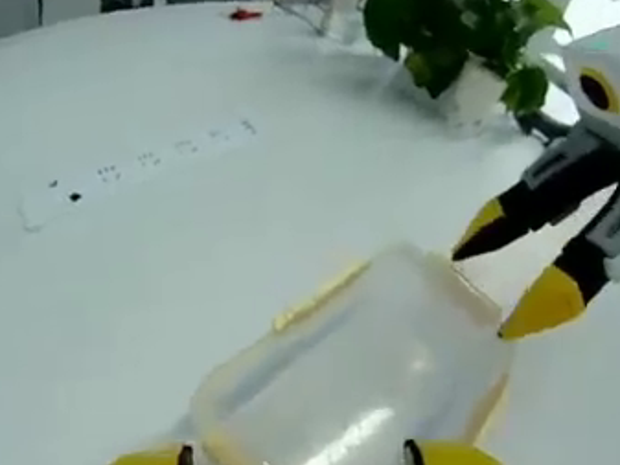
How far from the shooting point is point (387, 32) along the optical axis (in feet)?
1.824

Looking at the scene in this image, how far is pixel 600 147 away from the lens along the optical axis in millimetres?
186

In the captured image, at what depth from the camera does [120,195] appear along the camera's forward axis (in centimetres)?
30.7

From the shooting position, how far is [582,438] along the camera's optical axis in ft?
0.786

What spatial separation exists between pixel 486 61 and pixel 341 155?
319 millimetres

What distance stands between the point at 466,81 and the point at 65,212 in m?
0.553

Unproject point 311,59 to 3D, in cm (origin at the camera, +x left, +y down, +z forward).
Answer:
(-0.4, -31.2, 65.6)

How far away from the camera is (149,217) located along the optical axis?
0.978 feet

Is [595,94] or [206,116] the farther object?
[206,116]

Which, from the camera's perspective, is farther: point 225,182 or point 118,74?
point 118,74

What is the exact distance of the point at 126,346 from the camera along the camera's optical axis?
0.712 feet

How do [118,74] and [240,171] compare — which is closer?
[240,171]

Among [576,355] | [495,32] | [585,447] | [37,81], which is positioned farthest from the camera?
[495,32]

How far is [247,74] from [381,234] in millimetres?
342

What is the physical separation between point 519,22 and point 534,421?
0.542 metres

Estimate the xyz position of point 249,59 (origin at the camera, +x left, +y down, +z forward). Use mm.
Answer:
(97, -285, 592)

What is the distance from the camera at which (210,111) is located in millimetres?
441

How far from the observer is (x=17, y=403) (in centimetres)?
16.7

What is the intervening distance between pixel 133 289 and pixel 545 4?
2.311ft

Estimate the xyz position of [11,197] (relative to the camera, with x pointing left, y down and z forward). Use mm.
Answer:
(265, -37, 274)

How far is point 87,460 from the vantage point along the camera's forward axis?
161 millimetres

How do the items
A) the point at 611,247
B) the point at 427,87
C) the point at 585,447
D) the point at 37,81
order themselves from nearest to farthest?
the point at 611,247
the point at 585,447
the point at 37,81
the point at 427,87

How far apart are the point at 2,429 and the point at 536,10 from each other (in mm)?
807
